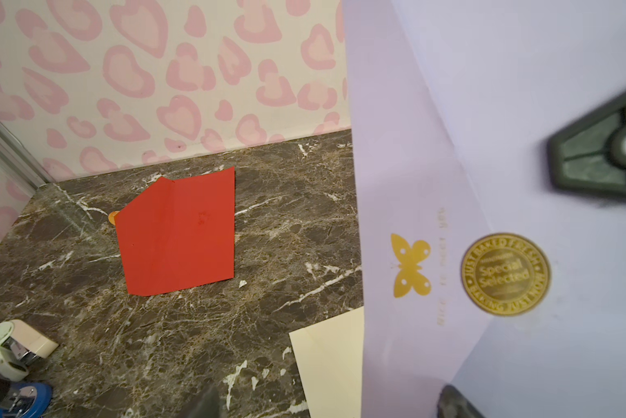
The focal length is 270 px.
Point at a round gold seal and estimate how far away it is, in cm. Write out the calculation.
Pixel: (504, 274)
Endpoints: (503, 233), (508, 315)
Apparent size = sqrt((508 - 503)**2 + (315 - 233)**2) = 82 px
Physical size ~ 2.3 cm
Distance from the camera = focal length * physical size / apparent size = 270 * 2.3 / 82 = 7.6 cm
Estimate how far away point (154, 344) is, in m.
0.302
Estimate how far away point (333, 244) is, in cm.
36.8
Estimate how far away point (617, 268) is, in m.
0.073
